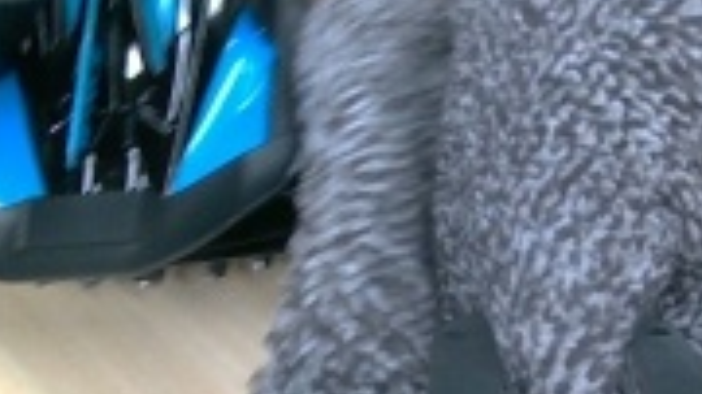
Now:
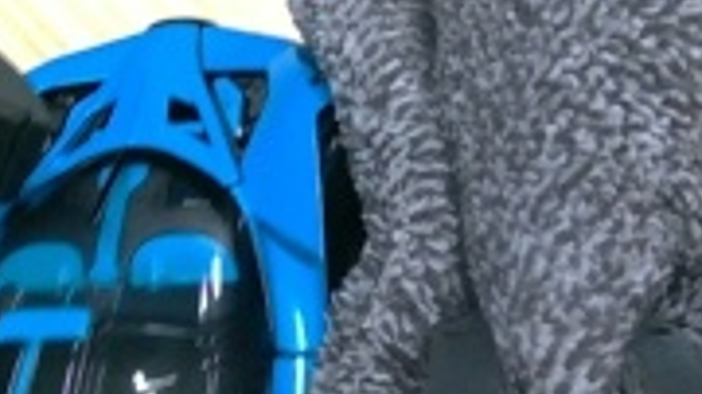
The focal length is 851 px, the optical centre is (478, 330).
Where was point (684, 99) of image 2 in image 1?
moved
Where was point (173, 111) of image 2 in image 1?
out of view
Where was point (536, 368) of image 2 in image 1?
moved
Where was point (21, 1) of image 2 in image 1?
out of view
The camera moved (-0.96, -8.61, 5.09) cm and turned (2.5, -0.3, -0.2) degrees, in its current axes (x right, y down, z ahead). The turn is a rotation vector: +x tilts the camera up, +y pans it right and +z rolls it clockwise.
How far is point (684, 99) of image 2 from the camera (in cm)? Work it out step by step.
Same point in image 1: it moved, so can't triangulate
Depth by eye ~ 7.9 cm
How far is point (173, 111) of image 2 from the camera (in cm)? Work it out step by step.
Same point in image 1: out of view, so can't triangulate
Depth by eye ~ 12.1 cm
